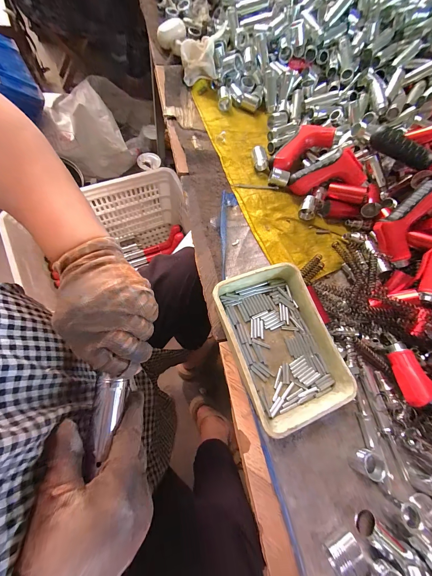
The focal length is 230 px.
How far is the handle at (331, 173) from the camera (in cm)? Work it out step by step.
Opposite edges: (292, 193), (354, 154)
True span ≈ 13.4 cm
Span in the image = √((354 - 292)² + (193 - 154)²) = 73 px
Depth = focal length × true span / span in the image = 230 × 13.4 / 73 = 42.2 cm
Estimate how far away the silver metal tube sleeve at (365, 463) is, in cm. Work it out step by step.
Opposite edges: (351, 455), (386, 476)
True span ≈ 5.2 cm
Span in the image = √((386 - 351)² + (476 - 455)²) = 41 px
Depth = focal length × true span / span in the image = 230 × 5.2 / 41 = 29.2 cm
